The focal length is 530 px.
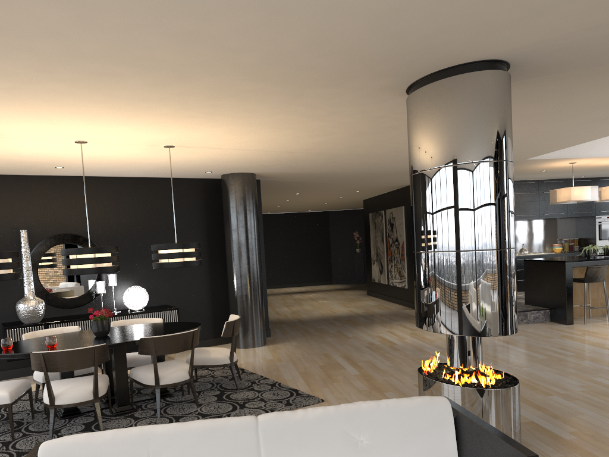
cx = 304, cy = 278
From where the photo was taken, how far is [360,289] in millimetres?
17026

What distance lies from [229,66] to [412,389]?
373 cm

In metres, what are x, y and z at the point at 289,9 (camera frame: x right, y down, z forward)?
(-0.07, -1.31, 2.55)

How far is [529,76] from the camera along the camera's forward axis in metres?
3.88

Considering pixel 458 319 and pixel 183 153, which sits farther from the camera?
pixel 183 153

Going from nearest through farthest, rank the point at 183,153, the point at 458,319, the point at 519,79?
the point at 458,319 < the point at 519,79 < the point at 183,153

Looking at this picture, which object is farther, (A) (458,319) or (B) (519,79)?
(B) (519,79)

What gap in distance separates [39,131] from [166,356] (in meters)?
4.12

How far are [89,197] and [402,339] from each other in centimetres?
516

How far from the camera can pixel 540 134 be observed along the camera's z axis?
6.29 m

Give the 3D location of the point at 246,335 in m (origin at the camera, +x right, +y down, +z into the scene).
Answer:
(-0.91, 0.89, 8.24)

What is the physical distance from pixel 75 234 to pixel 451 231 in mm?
5718

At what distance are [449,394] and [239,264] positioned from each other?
4.96m

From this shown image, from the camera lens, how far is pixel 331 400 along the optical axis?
17.5ft

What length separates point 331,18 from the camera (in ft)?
8.80

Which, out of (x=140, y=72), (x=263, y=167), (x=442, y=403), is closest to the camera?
(x=442, y=403)

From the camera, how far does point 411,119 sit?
394cm

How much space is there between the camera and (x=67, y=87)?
3530mm

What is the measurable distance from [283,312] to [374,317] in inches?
97.5

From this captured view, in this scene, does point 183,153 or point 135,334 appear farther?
point 183,153

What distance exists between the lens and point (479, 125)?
3493mm

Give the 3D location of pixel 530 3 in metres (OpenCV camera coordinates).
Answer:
(1.13, -1.38, 2.64)

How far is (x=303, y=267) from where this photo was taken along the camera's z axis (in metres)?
19.4
